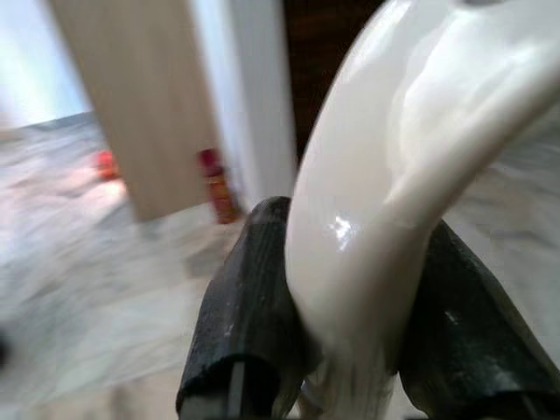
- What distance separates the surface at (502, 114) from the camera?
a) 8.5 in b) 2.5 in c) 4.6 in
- b
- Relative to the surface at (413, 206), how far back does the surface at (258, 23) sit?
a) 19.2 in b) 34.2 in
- b
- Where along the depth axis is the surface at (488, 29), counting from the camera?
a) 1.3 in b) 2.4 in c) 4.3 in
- b
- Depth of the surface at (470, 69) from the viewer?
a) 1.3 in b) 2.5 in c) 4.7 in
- b
